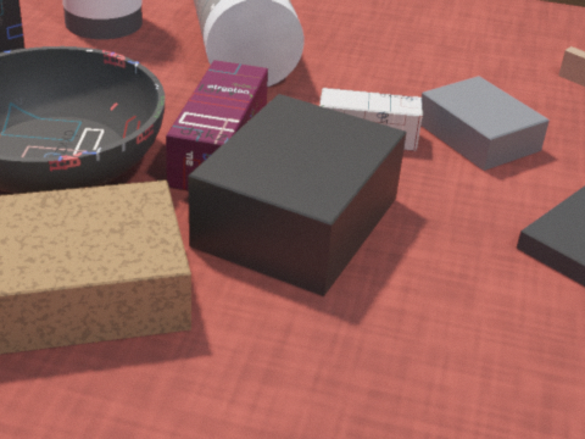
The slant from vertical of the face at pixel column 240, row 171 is 90°.
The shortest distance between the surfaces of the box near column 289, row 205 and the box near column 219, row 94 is 0.004 m.
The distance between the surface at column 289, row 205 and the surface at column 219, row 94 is 0.120 m.
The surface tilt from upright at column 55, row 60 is 8°.
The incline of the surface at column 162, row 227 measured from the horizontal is 0°.
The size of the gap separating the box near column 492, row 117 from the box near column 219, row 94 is 0.090 m.
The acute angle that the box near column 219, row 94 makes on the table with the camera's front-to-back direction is 10°.
